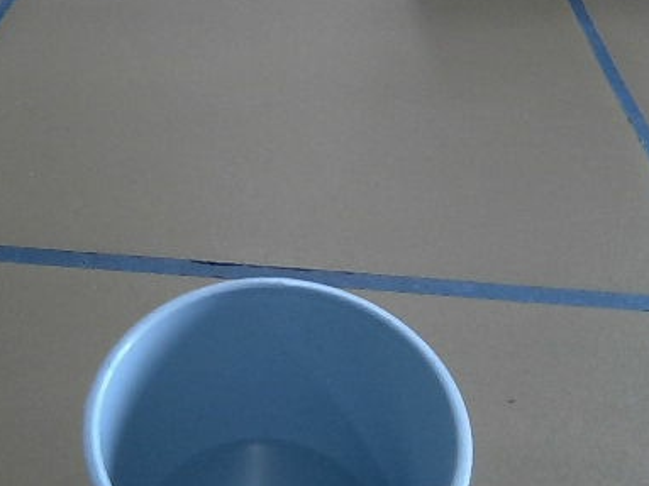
Work out how far the point at (565, 83) is from the camera's viewpoint. Measure in inches.
roughly 19.5 in
Tell me how far into the scene the point at (329, 432) sits, measured from the camera. Measure in inches.
roughly 8.3 in
The point at (83, 88) to the point at (488, 392), how far? Measure in inches.
roughly 11.2 in
Tell me how far it is between the point at (643, 341) and the point at (551, 383). Measure in inches.
roughly 2.0 in
